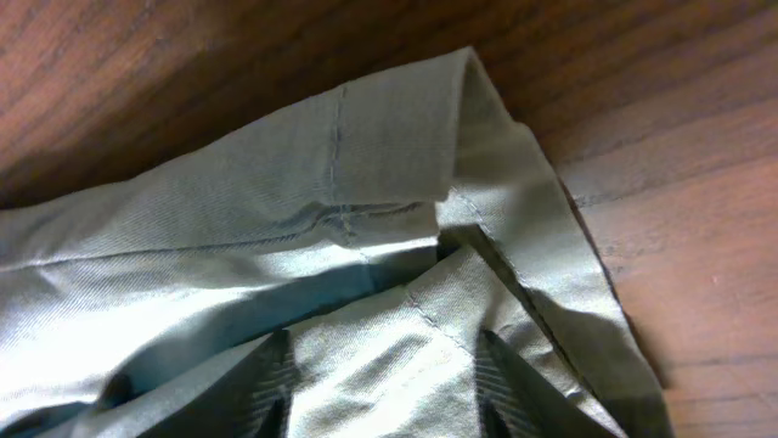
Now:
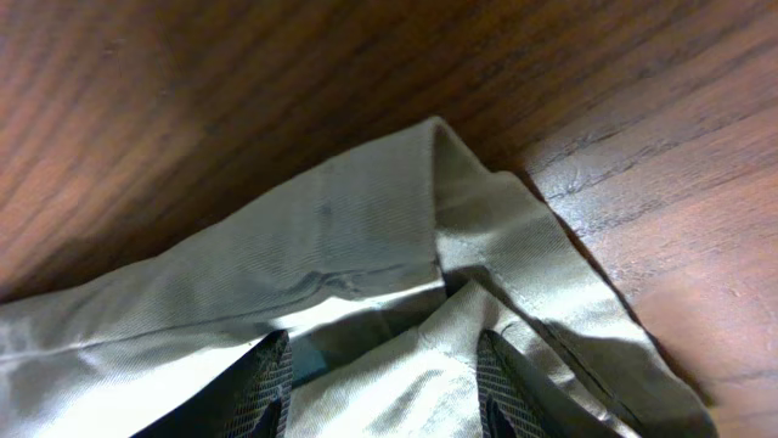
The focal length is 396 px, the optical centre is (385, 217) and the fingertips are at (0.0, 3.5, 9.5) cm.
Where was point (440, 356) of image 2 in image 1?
[425, 321]
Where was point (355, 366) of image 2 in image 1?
[334, 316]
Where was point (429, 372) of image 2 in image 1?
[411, 338]
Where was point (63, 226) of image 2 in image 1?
[29, 136]
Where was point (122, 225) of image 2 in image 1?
[96, 141]
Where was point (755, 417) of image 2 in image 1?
[702, 402]
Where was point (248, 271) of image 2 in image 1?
[240, 195]
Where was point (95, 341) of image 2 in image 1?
[58, 258]
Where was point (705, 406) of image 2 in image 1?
[661, 389]
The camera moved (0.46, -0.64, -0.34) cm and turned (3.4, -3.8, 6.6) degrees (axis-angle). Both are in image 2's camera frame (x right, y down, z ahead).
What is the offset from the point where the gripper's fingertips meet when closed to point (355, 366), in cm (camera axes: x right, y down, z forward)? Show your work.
Same point in image 1: (334, 316)
Lens distortion: small
Corrected for the turn = (334, 316) rotated by (-3.4, 3.8, -6.6) degrees = (373, 345)
Disparity in y = 345 - 366 = -21 px
Pixels from centre = 345 - 217 = 128 px
Depth = (focal length * move down - pixels from centre * move ahead) / disparity = (396 * (-0.64) - 128 * (-0.34)) / (-21) = (-253.44 - (-43.52)) / (-21) = -209.92 / (-21) = 10.0 cm
Right of the camera = (x - centre x) * depth / focal length = (355 - 385) * 10.0 / 396 = -0.8 cm
Down from the camera = (y - centre y) * depth / focal length = (366 - 217) * 10.0 / 396 = 3.8 cm
Offset = (right, down, depth) - fingertips = (-0.8, 3.8, 10.0) - (0.0, 3.5, 9.5) = (-0.8, 0.3, 0.5) cm
Between the fingers? yes
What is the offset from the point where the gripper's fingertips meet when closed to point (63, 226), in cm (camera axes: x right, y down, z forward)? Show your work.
Same point in image 1: (29, 136)
Lens distortion: small
Corrected for the turn = (29, 136) rotated by (-3.4, 3.8, -6.6) degrees = (71, 201)
Disparity in y = 201 - 226 = -25 px
Pixels from centre = 201 - 217 = -16 px
Depth = (focal length * move down - pixels from centre * move ahead) / disparity = (396 * (-0.64) - (-16) * (-0.34)) / (-25) = (-253.44 - 5.44) / (-25) = -258.88 / (-25) = 10.4 cm
Right of the camera = (x - centre x) * depth / focal length = (63 - 385) * 10.4 / 396 = -8.5 cm
Down from the camera = (y - centre y) * depth / focal length = (226 - 217) * 10.4 / 396 = 0.2 cm
Offset = (right, down, depth) - fingertips = (-8.5, 0.2, 10.4) - (0.0, 3.5, 9.5) = (-8.5, -3.3, 0.9) cm
Between the fingers? no
